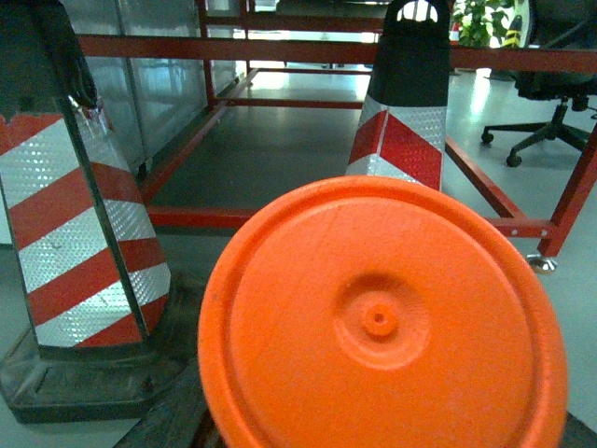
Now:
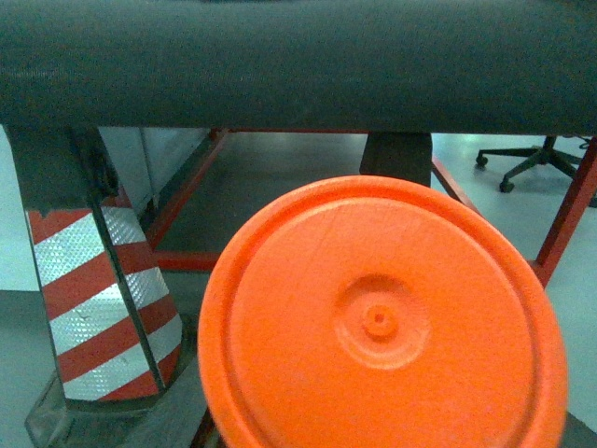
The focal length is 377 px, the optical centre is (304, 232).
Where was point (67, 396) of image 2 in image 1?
[40, 342]
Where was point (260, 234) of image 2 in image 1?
moved
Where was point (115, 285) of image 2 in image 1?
[91, 209]
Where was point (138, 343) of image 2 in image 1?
[118, 281]
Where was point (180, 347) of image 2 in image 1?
[168, 298]
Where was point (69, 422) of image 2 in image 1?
[42, 370]
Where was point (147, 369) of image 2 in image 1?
[129, 312]
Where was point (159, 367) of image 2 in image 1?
[142, 311]
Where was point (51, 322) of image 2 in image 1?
[20, 253]
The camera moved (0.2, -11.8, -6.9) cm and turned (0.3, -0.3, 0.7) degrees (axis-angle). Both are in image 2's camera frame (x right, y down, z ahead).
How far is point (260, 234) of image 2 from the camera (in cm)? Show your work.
Match in image 1: it moved, so can't triangulate
Depth ≈ 6.5 cm
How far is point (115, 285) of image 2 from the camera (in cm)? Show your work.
Match in image 1: (91, 209)
Lens distortion: small
Corrected for the turn = (91, 209) rotated by (-0.3, 0.3, -0.7) degrees = (93, 214)
Disparity in y = 214 − 285 = -71 px
Pixels from centre = 214 − 232 = -18 px
Depth = (focal length × move down − pixels from centre × move ahead) ÷ disparity = (377 × (-11.8) − (-18) × (-6.9)) ÷ (-71) = (-4448.6 − 124.2) ÷ (-71) = -4572.8 ÷ (-71) = 64.4 cm
